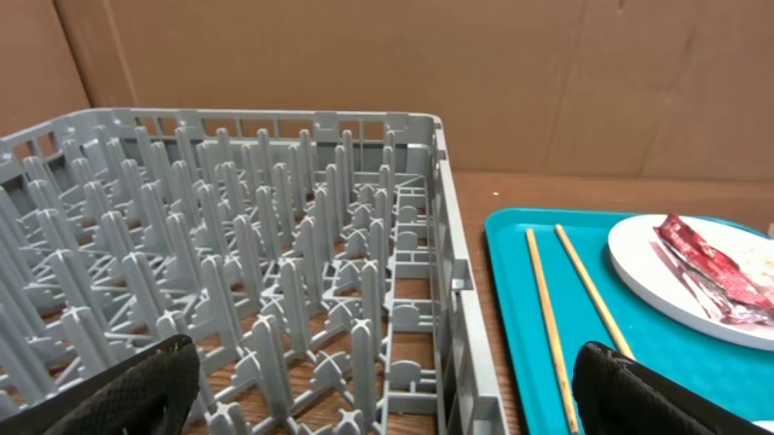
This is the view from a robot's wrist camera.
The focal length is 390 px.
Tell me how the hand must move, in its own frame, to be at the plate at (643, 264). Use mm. In the end effector's own frame, reaching the plate at (643, 264) takes a move of 254 millimeters to the right, 139 millimeters down and 257 millimeters forward.
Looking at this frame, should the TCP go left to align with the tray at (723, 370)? No.
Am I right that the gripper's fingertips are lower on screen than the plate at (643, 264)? Yes.
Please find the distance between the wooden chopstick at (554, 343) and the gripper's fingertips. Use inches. The gap between the jaw tips and the wooden chopstick at (554, 343) is about 10.0 inches.
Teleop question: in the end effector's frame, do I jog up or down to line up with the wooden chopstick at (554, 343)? In the gripper's own frame, the vertical direction toward the wooden chopstick at (554, 343) is down.
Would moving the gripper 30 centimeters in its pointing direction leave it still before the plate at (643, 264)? No.
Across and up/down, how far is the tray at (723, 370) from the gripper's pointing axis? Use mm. The in-plane displacement from the gripper axis to the tray at (723, 370) amounts to 249 millimeters to the right and 155 millimeters down.
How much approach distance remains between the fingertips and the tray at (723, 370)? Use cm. Along the gripper's pointing direction, the tray at (723, 370) lies ahead of the fingertips by 13.8 centimeters.
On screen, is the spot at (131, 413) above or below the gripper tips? The spot at (131, 413) appears below the gripper tips in the shot.
